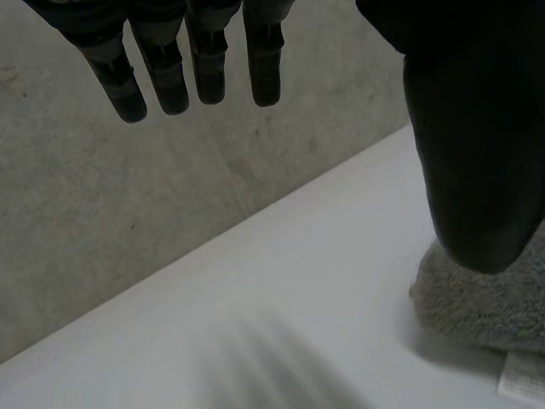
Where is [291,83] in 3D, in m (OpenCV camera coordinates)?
(0.040, -0.274, 0.735)

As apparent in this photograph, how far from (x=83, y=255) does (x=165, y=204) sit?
171 mm

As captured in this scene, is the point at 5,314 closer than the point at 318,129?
Yes

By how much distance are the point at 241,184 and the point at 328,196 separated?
0.192 meters

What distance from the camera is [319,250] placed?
44.6 cm

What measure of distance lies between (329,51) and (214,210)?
0.448 meters

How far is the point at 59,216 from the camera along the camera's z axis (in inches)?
22.95

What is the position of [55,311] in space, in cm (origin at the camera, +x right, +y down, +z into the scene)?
(-39.1, 18.7, 59.5)

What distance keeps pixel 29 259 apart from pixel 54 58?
1.132 ft

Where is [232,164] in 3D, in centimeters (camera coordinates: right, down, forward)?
(-8.4, -9.1, 70.1)

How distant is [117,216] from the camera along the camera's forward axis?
62.0cm

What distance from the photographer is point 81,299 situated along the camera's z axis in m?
0.610

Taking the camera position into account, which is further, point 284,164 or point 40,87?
point 284,164

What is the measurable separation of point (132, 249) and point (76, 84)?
0.307 m

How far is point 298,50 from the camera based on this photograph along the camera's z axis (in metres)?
0.733

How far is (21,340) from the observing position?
0.578 metres

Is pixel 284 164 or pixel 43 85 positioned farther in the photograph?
pixel 284 164

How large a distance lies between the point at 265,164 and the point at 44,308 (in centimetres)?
49.6

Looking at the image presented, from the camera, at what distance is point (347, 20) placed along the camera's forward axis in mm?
773

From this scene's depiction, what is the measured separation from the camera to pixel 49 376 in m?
0.444

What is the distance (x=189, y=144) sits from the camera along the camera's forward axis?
660 mm
